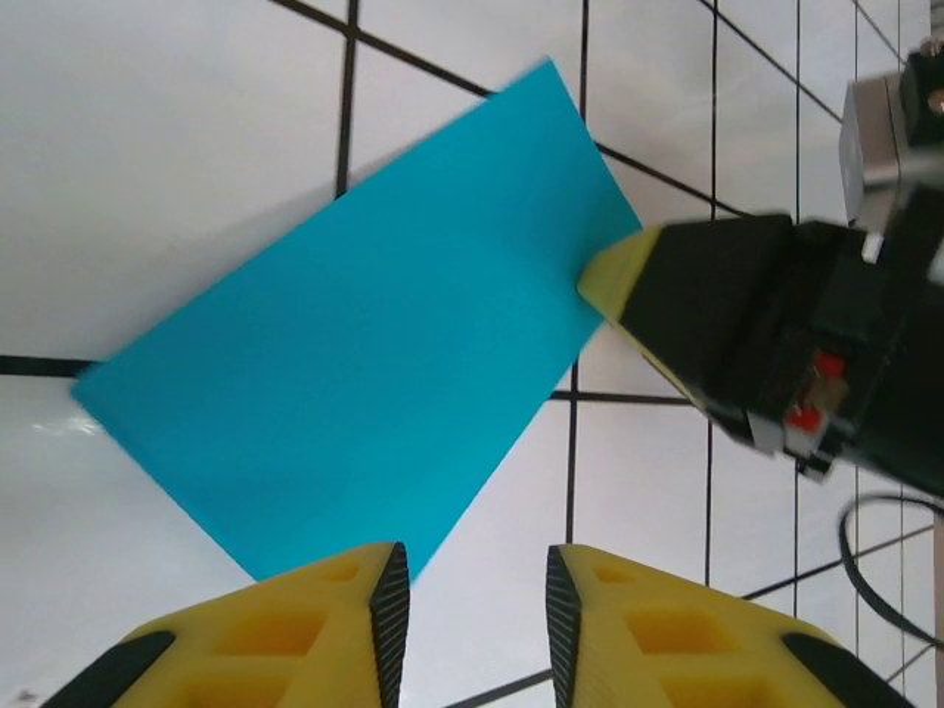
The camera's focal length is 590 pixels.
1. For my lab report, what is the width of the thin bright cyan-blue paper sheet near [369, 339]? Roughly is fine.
97 mm.
